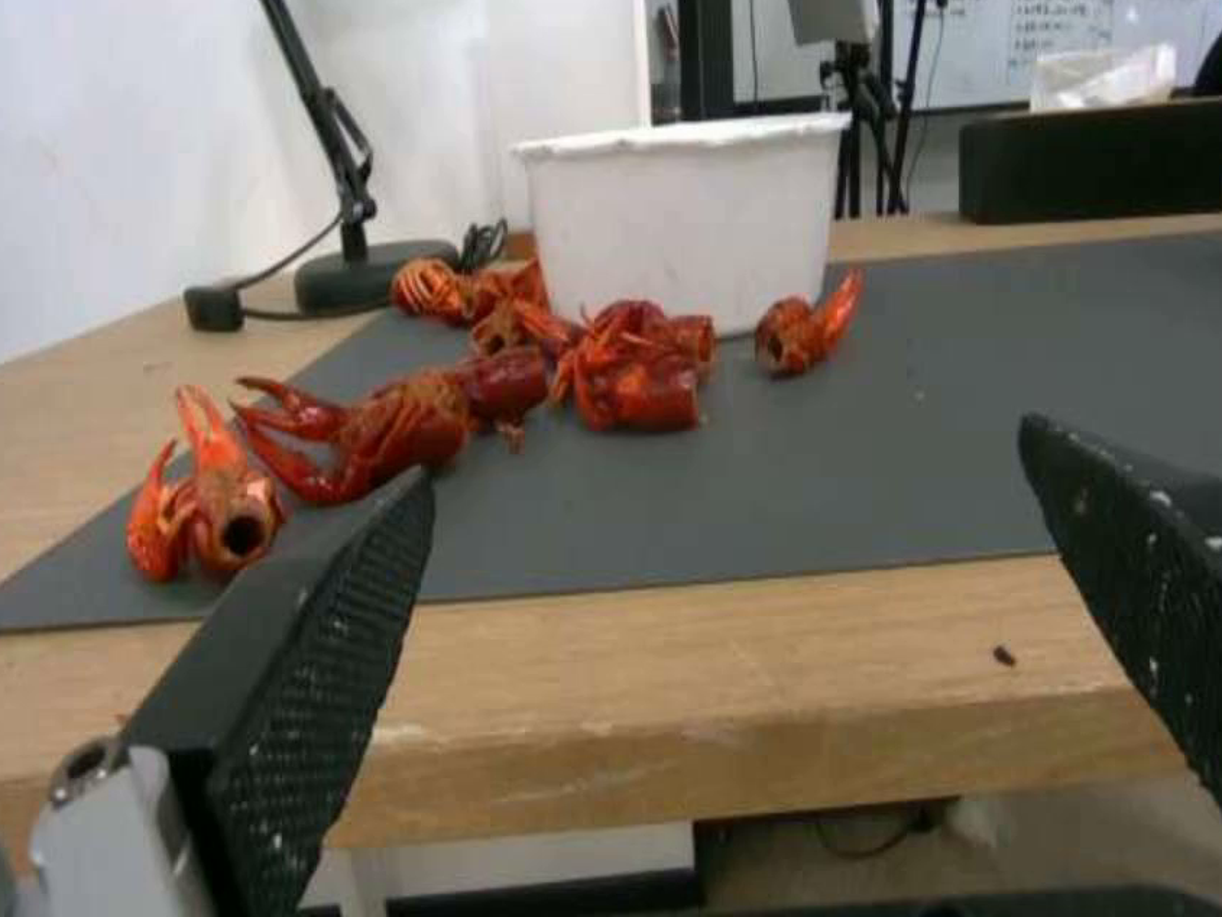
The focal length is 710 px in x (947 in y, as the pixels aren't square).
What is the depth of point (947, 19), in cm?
237.8
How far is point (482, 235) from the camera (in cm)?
72.0
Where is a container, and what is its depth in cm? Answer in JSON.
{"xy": [699, 217], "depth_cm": 38.5}
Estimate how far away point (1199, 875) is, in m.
1.00
